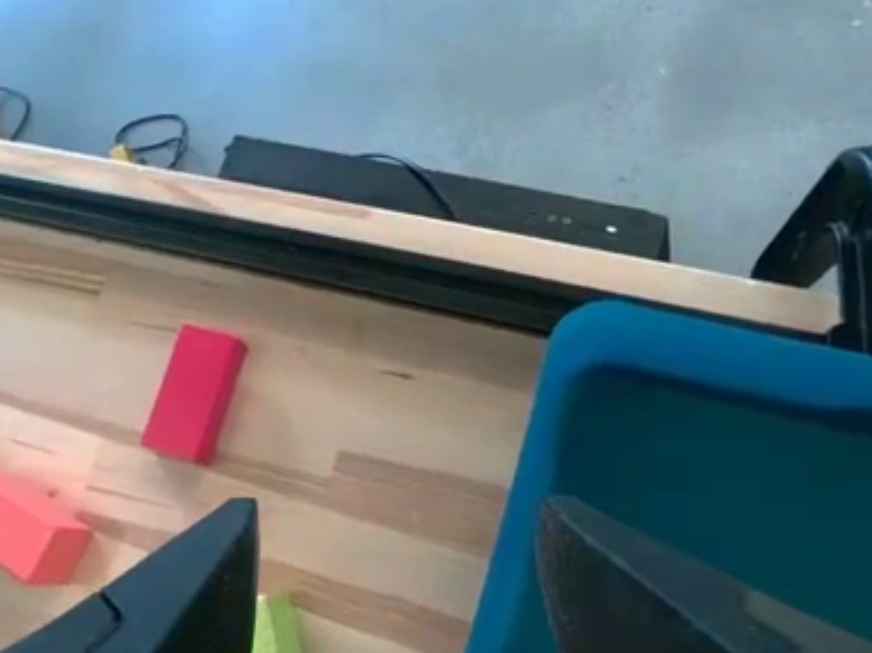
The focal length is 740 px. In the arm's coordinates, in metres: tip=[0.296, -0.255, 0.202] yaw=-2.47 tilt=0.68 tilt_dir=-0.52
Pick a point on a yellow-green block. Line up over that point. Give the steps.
Yellow-green block: pixel (272, 638)
Going straight down, the gripper lands at: (493, 567)
Gap right in the picture: about -0.090 m
Gap up in the picture: about -0.024 m
Picture right, in the arm's axes = (cos(yaw), sin(yaw)) = (cos(-2.47), sin(-2.47)) = (-0.783, -0.622)
Picture up, in the arm's axes = (-sin(yaw), cos(yaw)) = (0.622, -0.783)
Move = gap right * picture right + gap up * picture up = -0.090 * (-0.783, -0.622) + (-0.024) * (0.622, -0.783) = (0.056, 0.075) m
New position = tip + move = (0.296, -0.255) + (0.056, 0.075) = (0.352, -0.180) m
Length of the move = sqrt(0.056^2 + 0.075^2) = 0.094 m
Lined up to begin with (within 0.02 m)? 0.094 >= 0.02, so no
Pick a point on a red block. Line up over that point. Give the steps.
Red block: pixel (188, 416)
Going straight down, the gripper lands at: (493, 567)
Gap right in the picture: about -0.137 m
Gap up in the picture: about 0.070 m
Picture right, in the arm's axes = (cos(yaw), sin(yaw)) = (cos(-2.47), sin(-2.47)) = (-0.783, -0.622)
Picture up, in the arm's axes = (-sin(yaw), cos(yaw)) = (0.622, -0.783)
Move = gap right * picture right + gap up * picture up = -0.137 * (-0.783, -0.622) + 0.070 * (0.622, -0.783) = (0.151, 0.030) m
New position = tip + move = (0.296, -0.255) + (0.151, 0.030) = (0.447, -0.225) m
Length of the move = sqrt(0.151^2 + 0.030^2) = 0.154 m
Lined up to begin with (within 0.02 m)? 0.154 >= 0.02, so no
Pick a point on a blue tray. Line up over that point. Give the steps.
Blue tray: pixel (836, 469)
Going straight down, the gripper lands at: (493, 567)
Gap right in the picture: about 0.125 m
Gap up in the picture: about 0.038 m
Picture right, in the arm's axes = (cos(yaw), sin(yaw)) = (cos(-2.47), sin(-2.47)) = (-0.783, -0.622)
Picture up, in the arm's axes = (-sin(yaw), cos(yaw)) = (0.622, -0.783)
Move = gap right * picture right + gap up * picture up = 0.125 * (-0.783, -0.622) + 0.038 * (0.622, -0.783) = (-0.074, -0.108) m
New position = tip + move = (0.296, -0.255) + (-0.074, -0.108) = (0.222, -0.363) m
Length of the move = sqrt((-0.074)^2 + (-0.108)^2) = 0.131 m
Lined up to begin with (within 0.02 m)? 0.131 >= 0.02, so no
